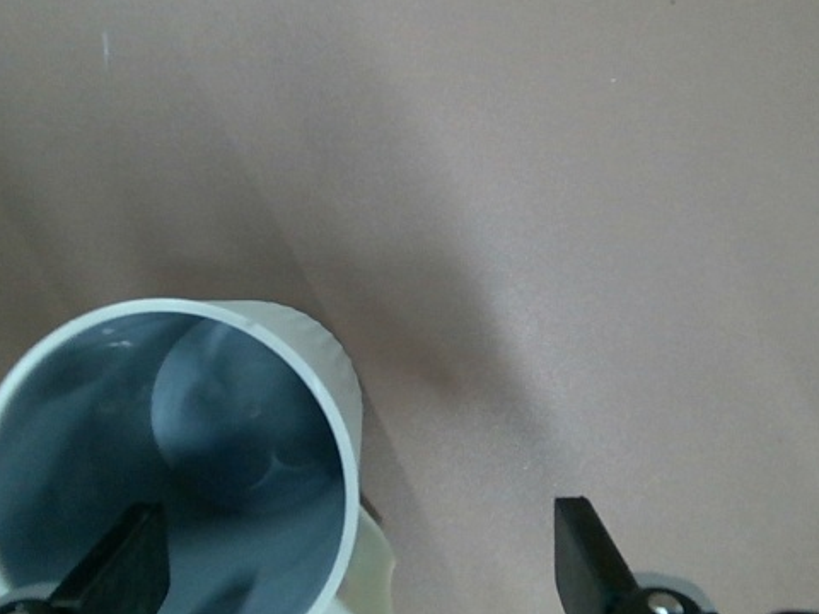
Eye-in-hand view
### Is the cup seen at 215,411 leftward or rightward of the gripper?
Left.

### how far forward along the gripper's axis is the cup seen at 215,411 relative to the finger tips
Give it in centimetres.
Approx. 5.9 cm.

